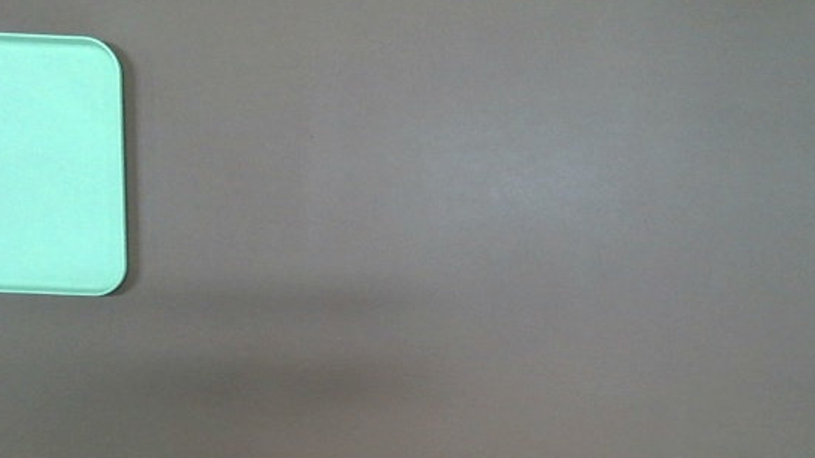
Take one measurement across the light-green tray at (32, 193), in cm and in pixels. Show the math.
True size ≈ 26.6 cm
Edge pixels: (32, 35), (32, 291)
Size in the image = 291 - 35 = 256 px
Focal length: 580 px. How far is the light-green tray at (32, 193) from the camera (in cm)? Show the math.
Depth = focal length · true size / size in the image = 580 · 26.6 / 256 = 60.3 cm
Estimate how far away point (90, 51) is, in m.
0.588
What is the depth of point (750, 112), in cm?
59.8
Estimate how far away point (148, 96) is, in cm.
59.8
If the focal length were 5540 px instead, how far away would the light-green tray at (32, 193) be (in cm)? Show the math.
Depth = focal length · true size / size in the image = 5540 · 26.6 / 256 = 575.6 cm
